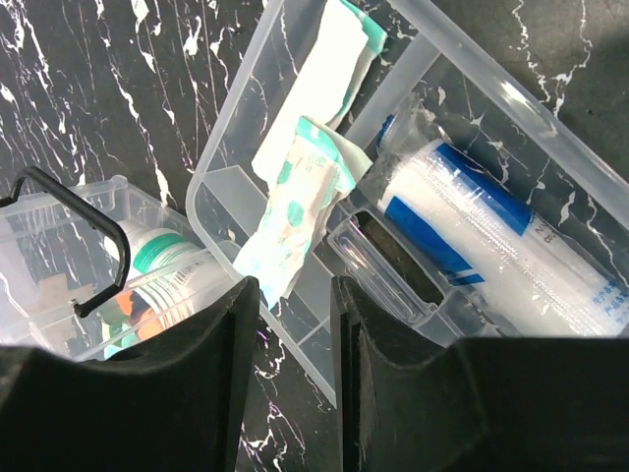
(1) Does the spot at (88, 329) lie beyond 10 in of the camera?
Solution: No
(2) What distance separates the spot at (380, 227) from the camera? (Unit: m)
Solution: 0.176 m
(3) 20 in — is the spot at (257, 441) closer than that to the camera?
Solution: Yes
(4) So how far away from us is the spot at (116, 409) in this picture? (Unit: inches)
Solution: 1.8 in
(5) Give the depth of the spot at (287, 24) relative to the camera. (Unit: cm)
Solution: 16.9 cm
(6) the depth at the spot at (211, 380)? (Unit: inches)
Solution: 3.0 in
